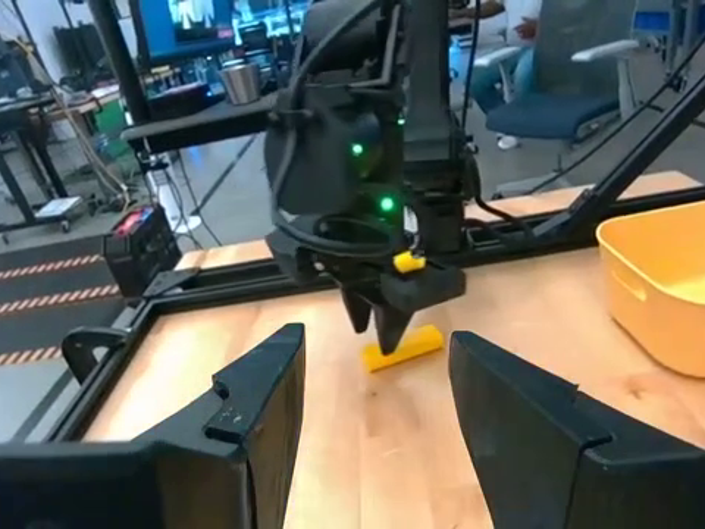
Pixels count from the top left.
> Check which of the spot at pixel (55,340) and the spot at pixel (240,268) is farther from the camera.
spot at pixel (55,340)
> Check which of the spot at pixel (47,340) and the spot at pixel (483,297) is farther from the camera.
spot at pixel (47,340)
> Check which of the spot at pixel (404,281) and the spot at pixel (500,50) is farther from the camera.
spot at pixel (500,50)
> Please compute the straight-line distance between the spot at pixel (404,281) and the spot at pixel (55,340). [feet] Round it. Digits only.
8
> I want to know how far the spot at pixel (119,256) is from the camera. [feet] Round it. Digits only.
7
